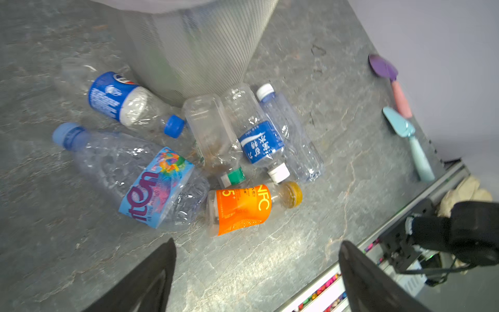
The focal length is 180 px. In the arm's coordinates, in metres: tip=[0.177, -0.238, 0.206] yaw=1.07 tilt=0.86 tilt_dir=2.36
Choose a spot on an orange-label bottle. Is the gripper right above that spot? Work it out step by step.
Orange-label bottle: pixel (245, 205)
Where the gripper would land: (215, 236)
Gap right in the picture ≈ 0.032 m
Gap up in the picture ≈ 0.035 m
Picture right, in the arm's axes = (cos(yaw), sin(yaw)) = (cos(1.07), sin(1.07)) = (0.480, 0.877)
Picture up, in the arm's axes = (-sin(yaw), cos(yaw)) = (-0.877, 0.480)
Move = gap right × picture right + gap up × picture up = 0.032 × (0.480, 0.877) + 0.035 × (-0.877, 0.480) = (-0.015, 0.045) m
New position = tip + move = (0.177, -0.238) + (-0.015, 0.045) = (0.162, -0.193) m
Distance to move = √((-0.015)² + 0.045²) = 0.047 m
Lined up (within 0.02 m)? 0.047 ≥ 0.02, so no
